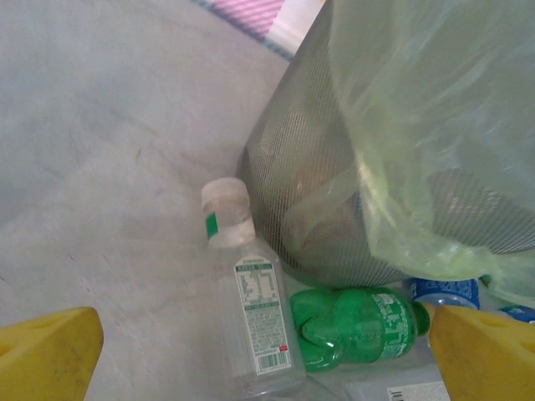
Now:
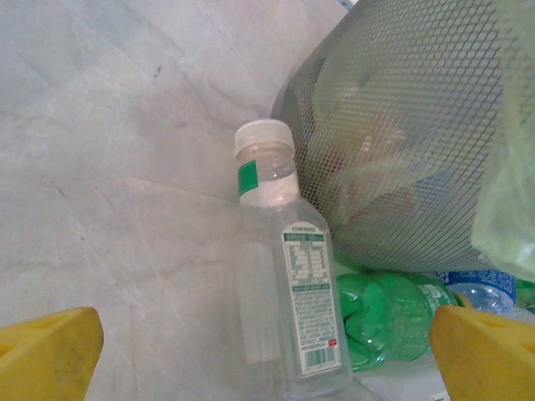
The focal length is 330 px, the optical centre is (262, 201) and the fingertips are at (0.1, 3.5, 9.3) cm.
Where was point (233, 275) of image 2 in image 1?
[211, 305]
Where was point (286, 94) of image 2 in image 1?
[244, 153]
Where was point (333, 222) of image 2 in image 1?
[292, 251]
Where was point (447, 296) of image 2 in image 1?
[400, 302]
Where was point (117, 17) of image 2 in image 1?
[105, 119]
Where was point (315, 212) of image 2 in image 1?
[266, 246]
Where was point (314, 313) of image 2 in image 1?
[265, 326]
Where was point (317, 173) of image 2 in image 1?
[271, 214]
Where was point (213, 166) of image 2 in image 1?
[188, 220]
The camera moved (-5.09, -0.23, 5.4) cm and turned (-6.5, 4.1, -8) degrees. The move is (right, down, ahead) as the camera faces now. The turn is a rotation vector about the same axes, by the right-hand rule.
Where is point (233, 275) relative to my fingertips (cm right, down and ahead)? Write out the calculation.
Same point in image 1: (211, 305)
Lens distortion: small
Without the rotation = (211, 305) rotated by (6.5, -4.1, 8) degrees = (177, 257)
Parallax in x = 177 - 233 = -56 px
Pixels from centre = 177 - 262 = -85 px
Depth = (focal length * move right - pixels from centre * move ahead) / parallax = (330 * (-5.09) - (-85) * 5.4) / (-56) = (-1679.7 - (-459)) / (-56) = -1220.7 / (-56) = 21.8 cm
Right of the camera = (x - centre x) * depth / focal length = (233 - 262) * 21.8 / 330 = -1.9 cm
Down from the camera = (y - centre y) * depth / focal length = (275 - 201) * 21.8 / 330 = 4.9 cm
Offset = (right, down, depth) - fingertips = (-1.9, 4.9, 21.8) - (0.1, 3.5, 9.3) = (-2.0, 1.4, 12.5) cm
If I closed now, would that point be between the fingertips? no
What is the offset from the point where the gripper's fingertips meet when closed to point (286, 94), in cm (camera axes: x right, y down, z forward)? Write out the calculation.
Same point in image 1: (244, 153)
Lens distortion: small
Without the rotation = (244, 153) rotated by (6.5, -4.1, 8) degrees = (229, 110)
Parallax in x = 229 - 286 = -57 px
Pixels from centre = 229 - 262 = -33 px
Depth = (focal length * move right - pixels from centre * move ahead) / parallax = (330 * (-5.09) - (-33) * 5.4) / (-57) = (-1679.7 - (-178.2)) / (-57) = -1501.5 / (-57) = 26.3 cm
Right of the camera = (x - centre x) * depth / focal length = (286 - 262) * 26.3 / 330 = 1.9 cm
Down from the camera = (y - centre y) * depth / focal length = (94 - 201) * 26.3 / 330 = -8.5 cm
Offset = (right, down, depth) - fingertips = (1.9, -8.5, 26.3) - (0.1, 3.5, 9.3) = (1.8, -12.0, 17.0) cm
If I closed now, would that point be between the fingertips? no
